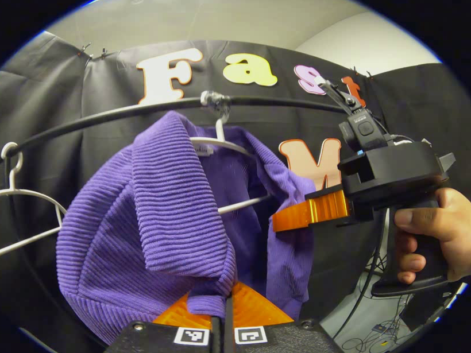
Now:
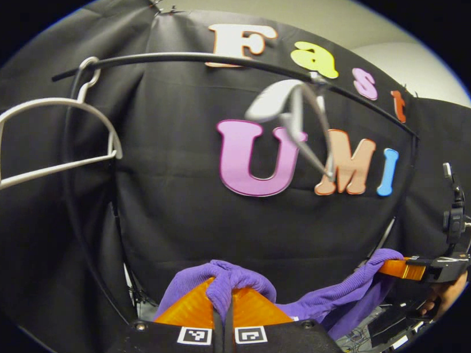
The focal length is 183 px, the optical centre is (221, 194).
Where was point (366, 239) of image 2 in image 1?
[362, 240]
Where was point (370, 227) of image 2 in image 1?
[363, 228]
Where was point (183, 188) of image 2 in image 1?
hidden
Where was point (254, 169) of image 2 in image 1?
hidden
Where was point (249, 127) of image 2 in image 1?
hidden
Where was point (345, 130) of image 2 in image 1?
[299, 138]
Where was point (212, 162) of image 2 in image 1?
hidden
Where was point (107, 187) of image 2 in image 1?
hidden
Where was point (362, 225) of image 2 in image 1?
[354, 229]
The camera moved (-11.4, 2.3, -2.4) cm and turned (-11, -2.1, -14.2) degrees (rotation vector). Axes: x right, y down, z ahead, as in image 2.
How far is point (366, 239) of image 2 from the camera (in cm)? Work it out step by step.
In image 1: (362, 240)
Lens distortion: too large to triangulate
Depth by eye: about 71.5 cm
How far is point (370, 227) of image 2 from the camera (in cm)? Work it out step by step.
In image 1: (363, 228)
Lens distortion: too large to triangulate
Depth by eye: about 69.9 cm
